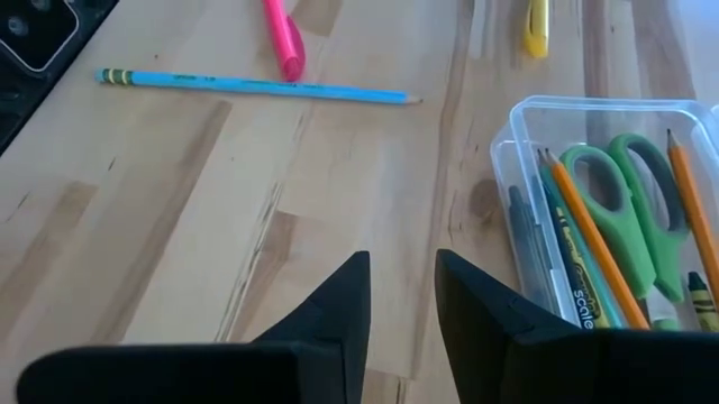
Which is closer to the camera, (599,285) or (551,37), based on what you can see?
(599,285)

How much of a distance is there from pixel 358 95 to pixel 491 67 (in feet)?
0.330

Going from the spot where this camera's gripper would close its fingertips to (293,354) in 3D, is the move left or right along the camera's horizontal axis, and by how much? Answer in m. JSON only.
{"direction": "left", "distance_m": 0.018}

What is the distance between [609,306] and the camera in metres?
0.187

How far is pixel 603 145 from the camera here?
24.0 centimetres

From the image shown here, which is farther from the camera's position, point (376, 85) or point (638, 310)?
point (376, 85)

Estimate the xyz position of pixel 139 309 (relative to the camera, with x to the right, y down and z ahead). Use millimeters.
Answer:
(-103, 47, 165)

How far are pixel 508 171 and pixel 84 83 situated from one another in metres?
0.249

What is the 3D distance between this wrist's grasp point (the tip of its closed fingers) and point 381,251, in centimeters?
8.2

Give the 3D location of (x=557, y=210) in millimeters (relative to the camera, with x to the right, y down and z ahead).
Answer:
(108, 3, 205)

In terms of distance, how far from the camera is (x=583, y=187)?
0.213 m

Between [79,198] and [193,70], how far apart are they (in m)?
0.095

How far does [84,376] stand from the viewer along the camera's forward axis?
36 mm

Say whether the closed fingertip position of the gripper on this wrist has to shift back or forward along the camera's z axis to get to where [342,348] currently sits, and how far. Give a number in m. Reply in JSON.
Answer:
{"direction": "back", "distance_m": 0.050}

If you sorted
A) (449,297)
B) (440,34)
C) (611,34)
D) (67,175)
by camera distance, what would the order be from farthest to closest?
(611,34), (440,34), (67,175), (449,297)

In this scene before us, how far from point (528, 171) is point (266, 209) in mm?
134

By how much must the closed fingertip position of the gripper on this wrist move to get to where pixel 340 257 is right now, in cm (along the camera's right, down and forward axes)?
(-2.3, 0.8, 7.8)

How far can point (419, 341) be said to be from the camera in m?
0.177

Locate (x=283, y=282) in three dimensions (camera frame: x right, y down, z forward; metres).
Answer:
(-0.040, 0.038, 0.178)

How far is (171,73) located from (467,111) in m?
0.183

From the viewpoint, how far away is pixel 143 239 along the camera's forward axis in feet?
0.579

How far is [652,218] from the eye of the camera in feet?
0.683

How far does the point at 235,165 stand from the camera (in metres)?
0.198

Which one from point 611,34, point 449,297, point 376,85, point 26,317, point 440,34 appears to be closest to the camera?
point 449,297

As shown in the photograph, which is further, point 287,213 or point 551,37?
point 551,37

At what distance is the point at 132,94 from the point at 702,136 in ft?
1.081

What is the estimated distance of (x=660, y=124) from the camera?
0.777 ft
